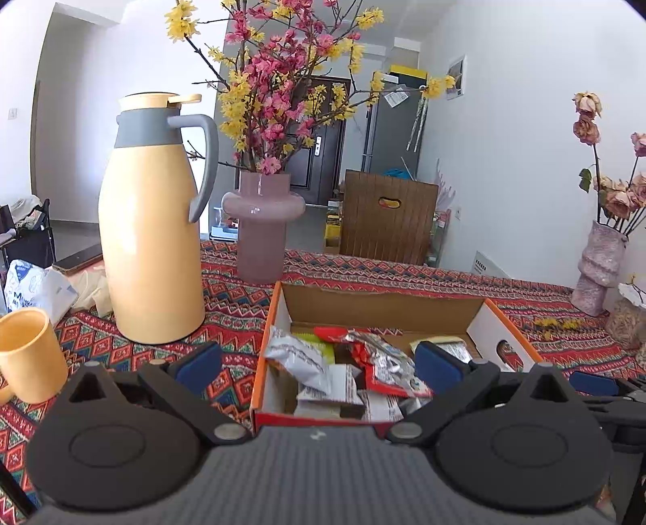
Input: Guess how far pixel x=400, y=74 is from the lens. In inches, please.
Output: 102.0 in.
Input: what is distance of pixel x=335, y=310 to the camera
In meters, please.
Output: 0.423 m.
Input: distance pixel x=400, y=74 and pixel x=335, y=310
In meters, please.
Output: 3.118 m.
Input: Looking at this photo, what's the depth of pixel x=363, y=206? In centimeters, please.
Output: 121.0 cm.
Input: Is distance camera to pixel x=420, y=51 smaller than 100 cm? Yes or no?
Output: No.
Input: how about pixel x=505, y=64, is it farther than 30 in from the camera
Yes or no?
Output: Yes.
